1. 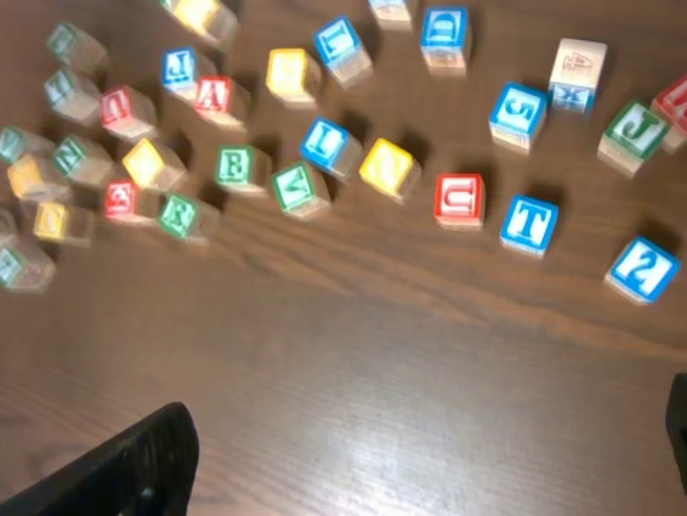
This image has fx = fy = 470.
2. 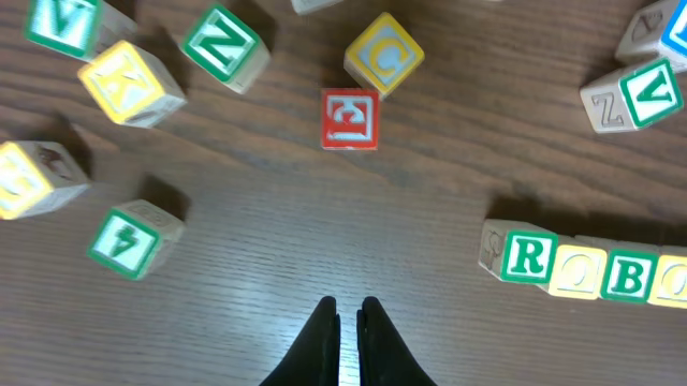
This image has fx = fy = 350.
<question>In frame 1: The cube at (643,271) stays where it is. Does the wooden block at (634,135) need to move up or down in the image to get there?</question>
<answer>down</answer>
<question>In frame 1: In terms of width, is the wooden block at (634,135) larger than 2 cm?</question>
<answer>Yep.</answer>
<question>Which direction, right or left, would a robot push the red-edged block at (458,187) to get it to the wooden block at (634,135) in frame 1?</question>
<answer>right</answer>
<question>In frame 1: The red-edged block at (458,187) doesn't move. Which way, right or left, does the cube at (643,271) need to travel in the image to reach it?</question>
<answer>left</answer>
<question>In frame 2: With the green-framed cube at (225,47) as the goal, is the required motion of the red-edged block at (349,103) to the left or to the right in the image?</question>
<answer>left</answer>
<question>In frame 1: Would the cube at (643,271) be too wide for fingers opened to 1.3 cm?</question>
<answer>Yep.</answer>
